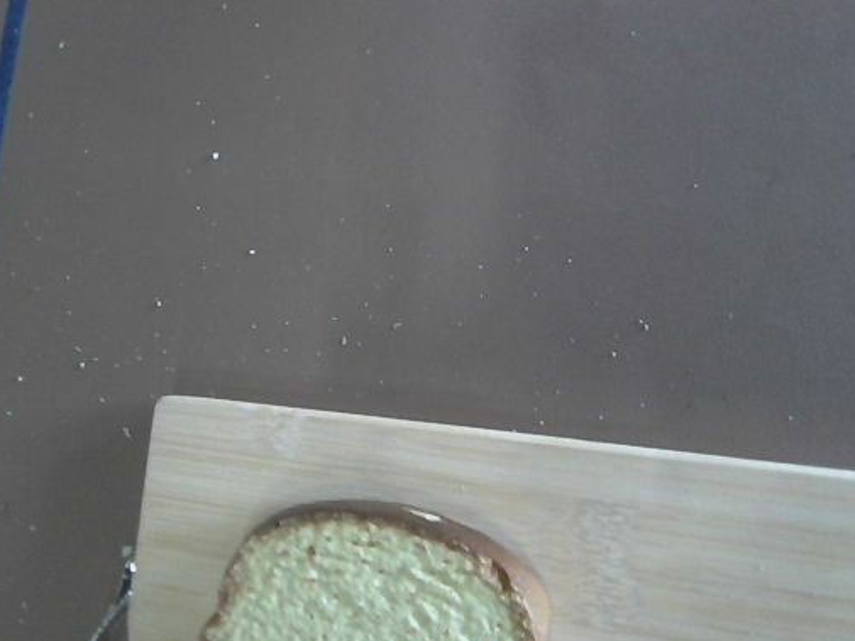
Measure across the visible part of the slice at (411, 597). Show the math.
True size ≈ 10.4 cm
Edge pixels: (220, 597), (544, 597)
Size in pixels = 544 - 220 = 324 px
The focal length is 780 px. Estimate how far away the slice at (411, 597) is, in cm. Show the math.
Distance = focal length * true size / size in pixels = 780 * 10.4 / 324 = 25.0 cm
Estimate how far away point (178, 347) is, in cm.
31.0
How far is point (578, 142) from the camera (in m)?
0.278
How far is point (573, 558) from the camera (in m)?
0.248
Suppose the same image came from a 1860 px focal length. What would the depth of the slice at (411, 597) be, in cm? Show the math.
Distance = focal length * true size / size in pixels = 1860 * 10.4 / 324 = 59.7 cm
